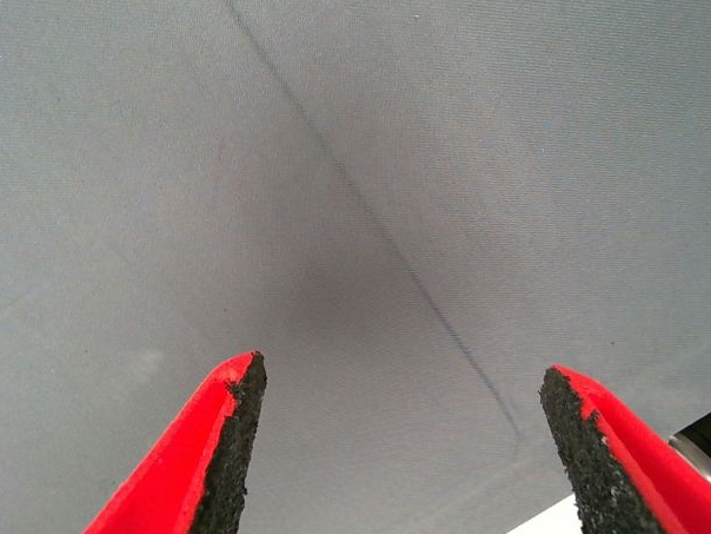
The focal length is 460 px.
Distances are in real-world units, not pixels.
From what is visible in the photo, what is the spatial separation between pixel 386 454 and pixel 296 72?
0.641ft

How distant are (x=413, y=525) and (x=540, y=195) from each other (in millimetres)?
201

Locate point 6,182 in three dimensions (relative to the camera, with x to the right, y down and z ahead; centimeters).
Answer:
(-13.8, -3.3, 18.1)

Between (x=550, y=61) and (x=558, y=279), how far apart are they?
102 millimetres

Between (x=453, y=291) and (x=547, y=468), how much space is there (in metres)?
0.135

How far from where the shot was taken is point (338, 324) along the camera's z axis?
0.218m

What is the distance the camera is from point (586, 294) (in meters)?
0.232

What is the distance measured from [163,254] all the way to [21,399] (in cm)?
9.8

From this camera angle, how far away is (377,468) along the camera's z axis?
251mm

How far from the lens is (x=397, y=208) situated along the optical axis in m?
0.204

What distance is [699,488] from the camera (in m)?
0.061

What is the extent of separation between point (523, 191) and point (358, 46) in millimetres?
97

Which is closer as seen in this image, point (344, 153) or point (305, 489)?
point (344, 153)

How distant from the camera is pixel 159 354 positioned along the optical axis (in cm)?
21.1

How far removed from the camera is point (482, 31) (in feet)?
0.607

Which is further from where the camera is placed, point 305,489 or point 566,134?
point 305,489

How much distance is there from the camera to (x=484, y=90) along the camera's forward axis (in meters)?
0.192

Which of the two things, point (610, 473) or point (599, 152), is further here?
point (599, 152)

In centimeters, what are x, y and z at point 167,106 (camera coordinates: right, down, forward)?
(-7.3, -6.3, 17.8)

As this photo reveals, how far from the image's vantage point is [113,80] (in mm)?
173

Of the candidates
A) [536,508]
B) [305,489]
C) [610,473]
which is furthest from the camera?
[536,508]

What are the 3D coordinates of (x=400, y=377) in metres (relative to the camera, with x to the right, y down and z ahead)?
(0.023, 0.056, 0.233)

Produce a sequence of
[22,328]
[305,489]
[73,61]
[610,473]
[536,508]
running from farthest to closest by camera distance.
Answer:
[536,508] → [305,489] → [22,328] → [73,61] → [610,473]
